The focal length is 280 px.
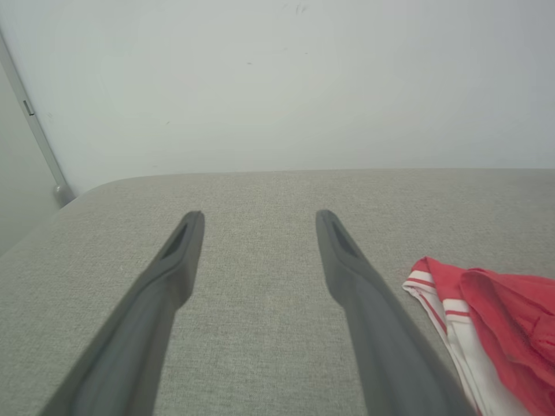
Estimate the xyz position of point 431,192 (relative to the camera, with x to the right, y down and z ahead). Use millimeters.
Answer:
(214, -22, 395)

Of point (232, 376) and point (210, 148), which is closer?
point (232, 376)

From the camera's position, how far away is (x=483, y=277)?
0.23 meters

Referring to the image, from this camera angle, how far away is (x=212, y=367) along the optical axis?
0.686 feet

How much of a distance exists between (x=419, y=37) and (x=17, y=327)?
2.427ft

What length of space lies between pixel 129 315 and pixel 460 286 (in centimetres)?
25.0

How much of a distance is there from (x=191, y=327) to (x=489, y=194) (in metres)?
0.40

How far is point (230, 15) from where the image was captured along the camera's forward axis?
546 millimetres

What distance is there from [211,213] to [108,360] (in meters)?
0.33

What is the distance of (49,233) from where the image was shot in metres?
0.38

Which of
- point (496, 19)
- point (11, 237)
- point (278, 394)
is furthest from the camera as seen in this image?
point (11, 237)

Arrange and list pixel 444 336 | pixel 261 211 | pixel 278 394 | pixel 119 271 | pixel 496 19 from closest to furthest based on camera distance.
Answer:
pixel 278 394, pixel 444 336, pixel 119 271, pixel 261 211, pixel 496 19

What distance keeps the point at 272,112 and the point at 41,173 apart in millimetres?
627

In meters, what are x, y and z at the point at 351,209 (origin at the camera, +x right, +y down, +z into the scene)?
(0.096, 0.001, 0.366)

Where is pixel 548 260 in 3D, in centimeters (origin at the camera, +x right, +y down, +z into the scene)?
(26.4, 5.1, 27.2)

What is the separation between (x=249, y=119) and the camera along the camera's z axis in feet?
2.16

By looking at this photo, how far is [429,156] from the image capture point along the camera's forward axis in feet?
2.20

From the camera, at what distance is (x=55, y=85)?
0.65m

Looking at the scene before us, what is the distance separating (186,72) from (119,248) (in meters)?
0.45

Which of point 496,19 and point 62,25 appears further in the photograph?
point 62,25

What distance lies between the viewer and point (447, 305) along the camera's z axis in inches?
8.92

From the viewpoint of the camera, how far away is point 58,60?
2.013 feet

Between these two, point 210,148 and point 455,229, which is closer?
point 455,229
